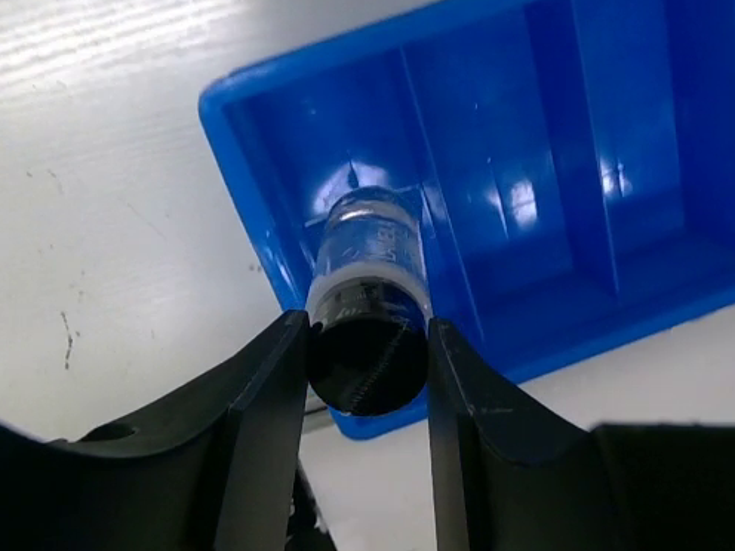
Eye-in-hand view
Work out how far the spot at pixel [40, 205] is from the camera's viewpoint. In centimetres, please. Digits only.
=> 32.5
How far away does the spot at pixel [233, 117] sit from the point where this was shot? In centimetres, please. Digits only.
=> 25.0
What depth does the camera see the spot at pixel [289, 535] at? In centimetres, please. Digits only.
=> 44.5
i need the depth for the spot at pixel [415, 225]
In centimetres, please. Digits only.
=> 20.5
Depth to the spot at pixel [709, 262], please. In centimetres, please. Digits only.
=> 33.5
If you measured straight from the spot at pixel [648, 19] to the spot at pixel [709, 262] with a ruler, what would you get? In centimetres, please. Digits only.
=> 14.6
